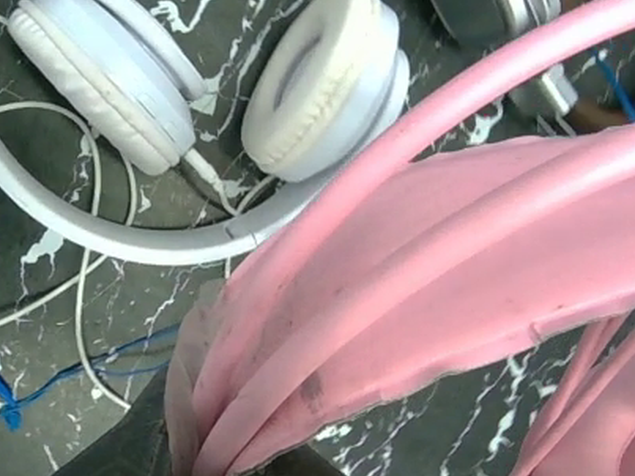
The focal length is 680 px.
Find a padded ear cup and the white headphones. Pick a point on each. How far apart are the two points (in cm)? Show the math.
Padded ear cup: at (117, 106), depth ~ 26.6 cm
White headphones: at (331, 90), depth ~ 28.3 cm
Gap across the image ~ 8.7 cm
Depth gap = 28.3 - 26.6 = 1.7 cm
Total distance = sqrt(gap across the image**2 + depth gap**2) = sqrt(8.7**2 + 1.7**2) = 8.9 cm
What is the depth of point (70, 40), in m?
0.261
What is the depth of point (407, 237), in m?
0.099
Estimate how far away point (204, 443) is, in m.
0.107
